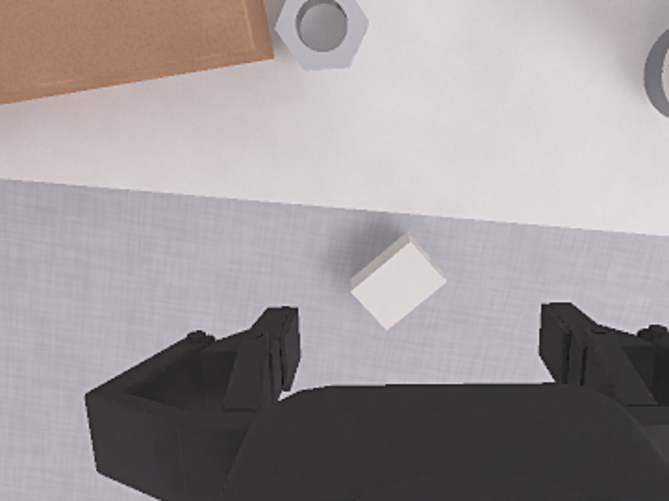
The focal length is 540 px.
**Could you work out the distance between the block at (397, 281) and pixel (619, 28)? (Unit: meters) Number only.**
0.144

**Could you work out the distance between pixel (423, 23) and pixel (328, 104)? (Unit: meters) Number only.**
0.053

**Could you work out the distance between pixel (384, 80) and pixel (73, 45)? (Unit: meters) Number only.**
0.118

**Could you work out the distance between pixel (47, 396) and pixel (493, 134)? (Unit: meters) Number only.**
0.249

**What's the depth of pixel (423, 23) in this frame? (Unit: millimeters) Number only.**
222

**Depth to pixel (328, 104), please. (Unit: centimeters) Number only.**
23.3

